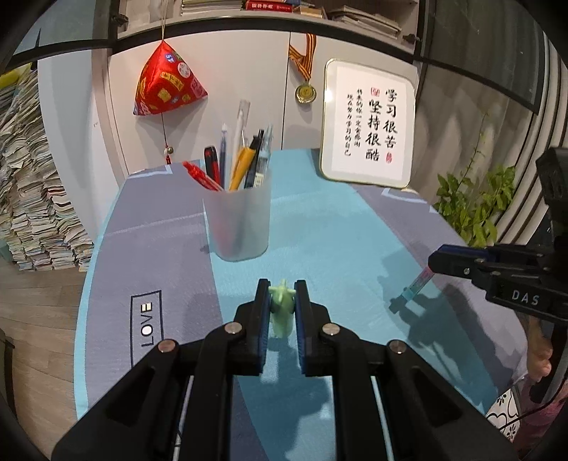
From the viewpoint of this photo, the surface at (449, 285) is 22cm away.
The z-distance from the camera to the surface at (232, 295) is 21cm.
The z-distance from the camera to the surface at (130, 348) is 15cm.
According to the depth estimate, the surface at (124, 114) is 43cm from the camera.
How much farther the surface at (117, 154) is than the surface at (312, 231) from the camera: 21cm.
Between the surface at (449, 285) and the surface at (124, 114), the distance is 82cm.
